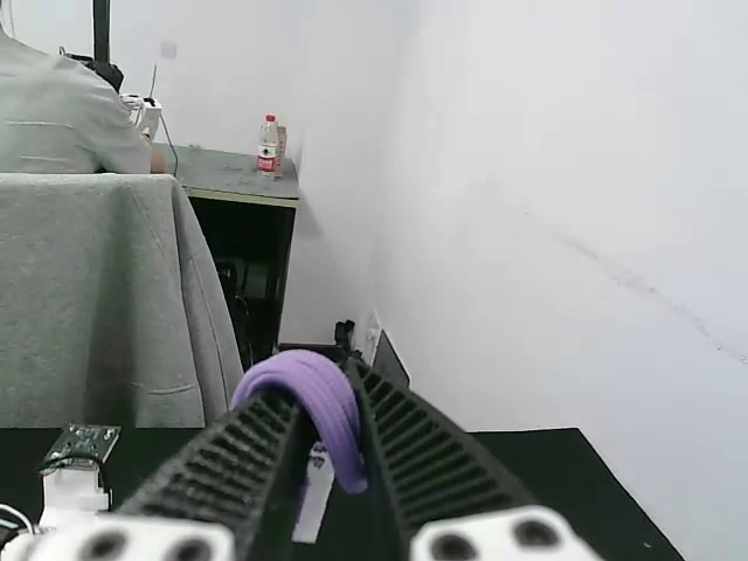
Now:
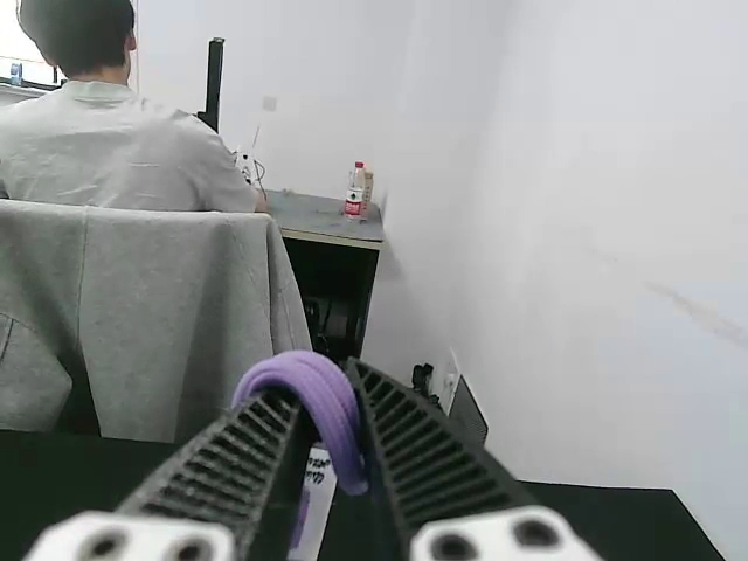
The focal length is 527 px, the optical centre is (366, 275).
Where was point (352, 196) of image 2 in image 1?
[264, 152]
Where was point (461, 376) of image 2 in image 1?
[382, 331]
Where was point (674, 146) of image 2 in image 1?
[580, 101]
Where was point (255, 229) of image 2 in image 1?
[158, 192]
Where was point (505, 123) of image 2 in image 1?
[418, 75]
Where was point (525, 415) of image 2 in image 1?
[444, 365]
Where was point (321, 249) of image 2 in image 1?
[235, 208]
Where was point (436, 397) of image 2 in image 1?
[359, 352]
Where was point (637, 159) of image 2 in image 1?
[545, 114]
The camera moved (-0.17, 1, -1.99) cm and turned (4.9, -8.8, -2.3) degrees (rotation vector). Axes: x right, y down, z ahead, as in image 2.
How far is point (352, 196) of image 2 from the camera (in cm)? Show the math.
In image 1: (264, 152)
Lens distortion: small
Corrected for the turn = (264, 152) rotated by (-4.9, 8.8, 2.3) degrees = (351, 198)
Parallax in y = 198 - 196 = 2 px, too small to triangulate
Depth by eye ≈ 191.1 cm
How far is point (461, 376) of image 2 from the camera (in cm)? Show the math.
In image 1: (382, 331)
Lens distortion: small
Corrected for the turn = (382, 331) rotated by (-4.9, 8.8, 2.3) degrees = (462, 381)
Parallax in y = 381 - 376 = 5 px, too small to triangulate
Depth by eye ≈ 157.8 cm
